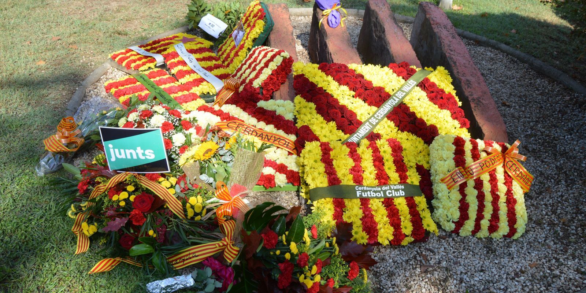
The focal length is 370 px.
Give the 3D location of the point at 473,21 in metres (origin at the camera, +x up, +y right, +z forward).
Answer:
(2.37, 3.43, 6.96)

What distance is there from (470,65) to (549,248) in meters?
2.24

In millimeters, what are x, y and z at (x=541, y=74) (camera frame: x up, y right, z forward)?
(1084, 3718, 5480)

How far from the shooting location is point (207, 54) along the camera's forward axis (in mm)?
5512

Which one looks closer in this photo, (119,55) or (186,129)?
(186,129)

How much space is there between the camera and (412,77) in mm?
4328

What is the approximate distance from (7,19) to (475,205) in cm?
747

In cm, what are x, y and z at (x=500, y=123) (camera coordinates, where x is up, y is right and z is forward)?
(24, 220, 387)

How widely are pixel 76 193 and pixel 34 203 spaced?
0.38 m

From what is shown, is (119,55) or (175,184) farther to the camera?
(119,55)

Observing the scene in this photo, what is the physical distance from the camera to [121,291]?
2.67m

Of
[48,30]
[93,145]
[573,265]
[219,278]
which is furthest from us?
[48,30]

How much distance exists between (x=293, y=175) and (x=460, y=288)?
5.58ft

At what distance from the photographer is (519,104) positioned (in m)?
4.91

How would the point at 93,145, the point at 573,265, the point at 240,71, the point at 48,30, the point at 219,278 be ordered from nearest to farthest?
the point at 219,278, the point at 573,265, the point at 93,145, the point at 240,71, the point at 48,30

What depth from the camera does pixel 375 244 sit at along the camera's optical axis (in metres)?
3.13

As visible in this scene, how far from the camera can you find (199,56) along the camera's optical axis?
539cm

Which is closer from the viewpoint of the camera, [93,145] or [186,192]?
[186,192]

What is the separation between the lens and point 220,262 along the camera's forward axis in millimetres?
2668

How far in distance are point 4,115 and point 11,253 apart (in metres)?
2.04

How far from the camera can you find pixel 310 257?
238cm

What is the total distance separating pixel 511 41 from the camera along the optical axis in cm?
627

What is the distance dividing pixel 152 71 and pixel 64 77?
3.73 feet
